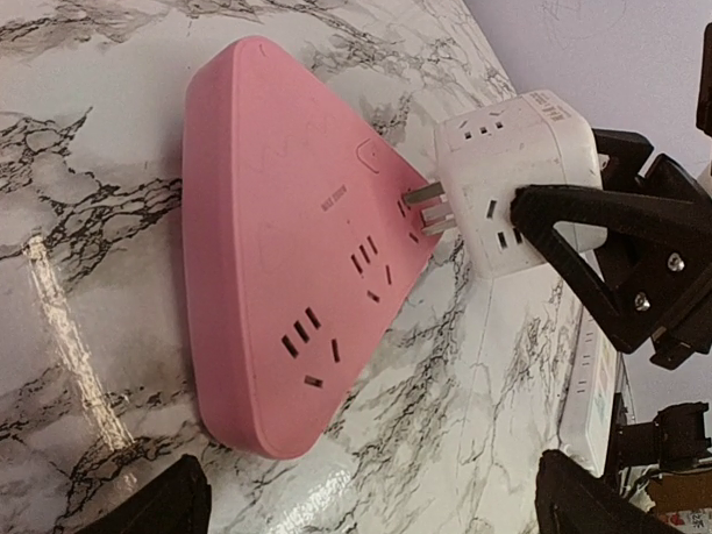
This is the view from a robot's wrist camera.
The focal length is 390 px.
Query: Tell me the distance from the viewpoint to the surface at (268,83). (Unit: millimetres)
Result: 115mm.
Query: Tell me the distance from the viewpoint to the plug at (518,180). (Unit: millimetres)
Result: 125mm.
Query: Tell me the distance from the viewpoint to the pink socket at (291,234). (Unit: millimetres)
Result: 115mm.
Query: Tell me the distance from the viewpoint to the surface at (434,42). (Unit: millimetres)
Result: 360mm.
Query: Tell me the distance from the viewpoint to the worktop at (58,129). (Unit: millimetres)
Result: 105mm.
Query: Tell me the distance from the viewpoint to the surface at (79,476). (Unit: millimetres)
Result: 84mm.
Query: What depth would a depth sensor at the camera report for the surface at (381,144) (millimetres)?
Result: 160mm.
